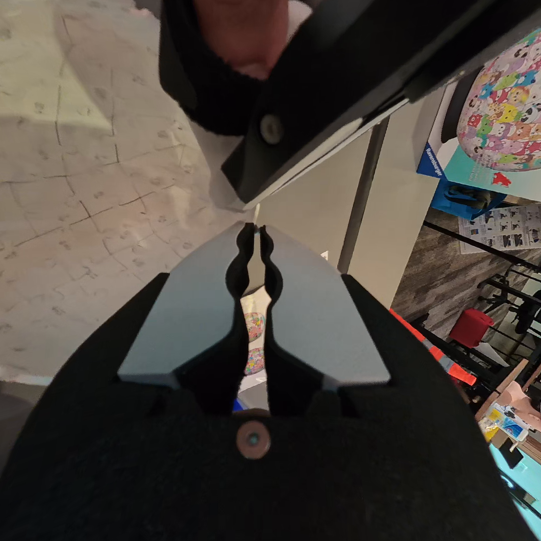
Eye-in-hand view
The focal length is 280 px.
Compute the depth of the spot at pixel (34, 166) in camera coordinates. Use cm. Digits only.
11.4

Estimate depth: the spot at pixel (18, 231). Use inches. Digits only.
4.4

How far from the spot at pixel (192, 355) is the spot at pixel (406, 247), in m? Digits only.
0.442

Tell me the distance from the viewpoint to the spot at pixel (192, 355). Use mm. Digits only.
68

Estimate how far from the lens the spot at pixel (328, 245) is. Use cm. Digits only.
32.0

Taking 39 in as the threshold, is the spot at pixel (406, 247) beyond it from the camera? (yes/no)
no

